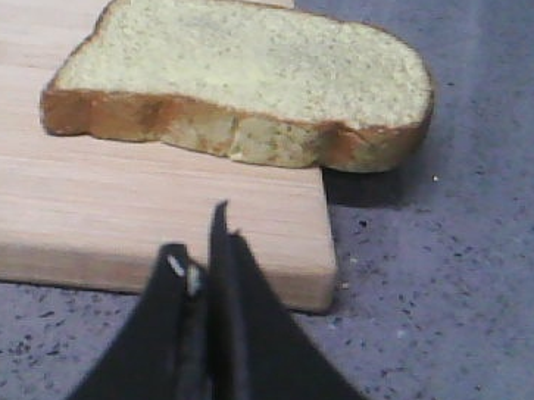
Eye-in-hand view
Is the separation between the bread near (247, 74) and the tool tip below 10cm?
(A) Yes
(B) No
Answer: (B) No
